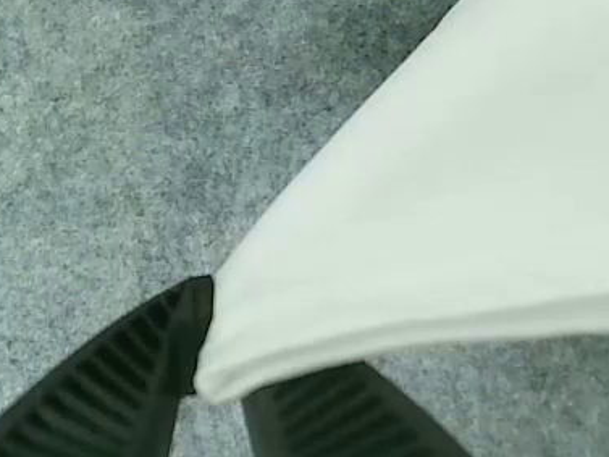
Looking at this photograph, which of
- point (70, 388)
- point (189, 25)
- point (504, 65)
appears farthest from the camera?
point (189, 25)

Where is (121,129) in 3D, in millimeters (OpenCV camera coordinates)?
(-53, -29, 208)

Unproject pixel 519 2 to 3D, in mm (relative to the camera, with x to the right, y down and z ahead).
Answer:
(48, -51, 164)

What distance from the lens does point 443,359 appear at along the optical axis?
0.212 meters

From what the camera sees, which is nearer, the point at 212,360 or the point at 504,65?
the point at 212,360

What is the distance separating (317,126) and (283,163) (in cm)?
1.4

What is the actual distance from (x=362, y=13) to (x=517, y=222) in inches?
2.82

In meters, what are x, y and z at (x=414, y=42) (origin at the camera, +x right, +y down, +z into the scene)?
(0.030, -0.051, 0.198)

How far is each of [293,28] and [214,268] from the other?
0.239 feet

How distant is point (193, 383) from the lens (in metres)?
0.120

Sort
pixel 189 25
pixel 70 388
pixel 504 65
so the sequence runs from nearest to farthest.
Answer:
pixel 70 388 → pixel 504 65 → pixel 189 25

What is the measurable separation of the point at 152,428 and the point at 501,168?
10.4 centimetres

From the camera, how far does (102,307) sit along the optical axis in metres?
0.217

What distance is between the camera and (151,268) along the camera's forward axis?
0.214 meters

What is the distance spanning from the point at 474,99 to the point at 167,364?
3.75 inches

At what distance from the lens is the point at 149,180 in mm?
209

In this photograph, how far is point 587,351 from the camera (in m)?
0.208

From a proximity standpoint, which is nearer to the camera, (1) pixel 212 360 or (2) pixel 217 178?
(1) pixel 212 360

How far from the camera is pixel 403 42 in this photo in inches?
7.81

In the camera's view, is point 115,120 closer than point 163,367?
No

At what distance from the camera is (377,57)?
20.0cm

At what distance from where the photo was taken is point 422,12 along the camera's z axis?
19.7 centimetres

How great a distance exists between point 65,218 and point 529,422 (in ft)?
0.475
